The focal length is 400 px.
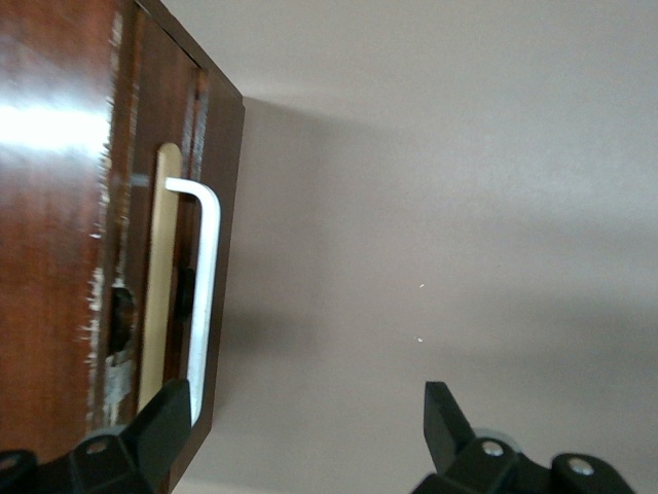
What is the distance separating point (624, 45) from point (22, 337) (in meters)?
0.51

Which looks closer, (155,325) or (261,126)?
(155,325)

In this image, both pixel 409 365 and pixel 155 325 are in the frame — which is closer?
pixel 155 325

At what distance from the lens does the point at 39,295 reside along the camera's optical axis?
190mm

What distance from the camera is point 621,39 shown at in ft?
1.21

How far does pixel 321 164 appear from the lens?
388mm

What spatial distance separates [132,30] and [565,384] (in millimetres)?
460

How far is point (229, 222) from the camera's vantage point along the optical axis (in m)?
0.39

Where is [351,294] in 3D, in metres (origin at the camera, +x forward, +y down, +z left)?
(0.399, 0.043, -0.019)

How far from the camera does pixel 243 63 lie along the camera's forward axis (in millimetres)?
381

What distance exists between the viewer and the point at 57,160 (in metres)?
0.18

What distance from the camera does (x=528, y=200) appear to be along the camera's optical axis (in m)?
0.38

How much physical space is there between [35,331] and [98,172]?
8.4 cm

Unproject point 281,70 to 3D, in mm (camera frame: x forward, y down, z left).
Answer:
(381, -174, 49)

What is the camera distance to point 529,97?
1.231 feet

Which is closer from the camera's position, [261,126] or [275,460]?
[261,126]

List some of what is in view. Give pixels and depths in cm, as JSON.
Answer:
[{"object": "white bar handle", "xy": [204, 279], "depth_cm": 24.6}]

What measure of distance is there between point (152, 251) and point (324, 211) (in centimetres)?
18.9
